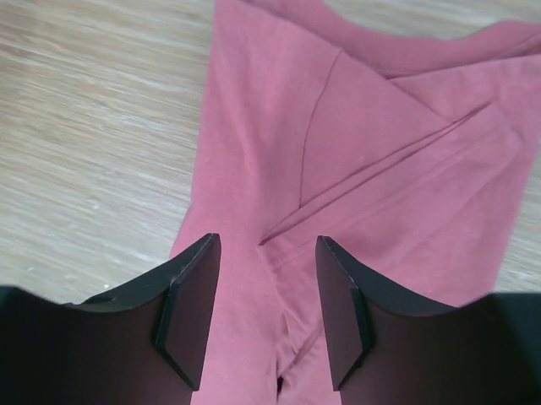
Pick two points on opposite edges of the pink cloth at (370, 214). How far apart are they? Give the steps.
Actual size ≈ 23.2 cm
Edges: (192, 195), (511, 230)
Size in pixels = √((511 - 192)² + (230 - 195)²) = 321 px
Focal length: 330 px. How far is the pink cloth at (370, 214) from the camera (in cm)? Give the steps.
Distance = focal length × actual size / size in pixels = 330 × 23.2 / 321 = 23.9 cm
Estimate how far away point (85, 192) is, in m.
0.284
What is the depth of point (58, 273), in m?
0.300
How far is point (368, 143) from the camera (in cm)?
23.5
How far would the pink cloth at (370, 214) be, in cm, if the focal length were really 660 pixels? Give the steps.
Distance = focal length × actual size / size in pixels = 660 × 23.2 / 321 = 47.7 cm
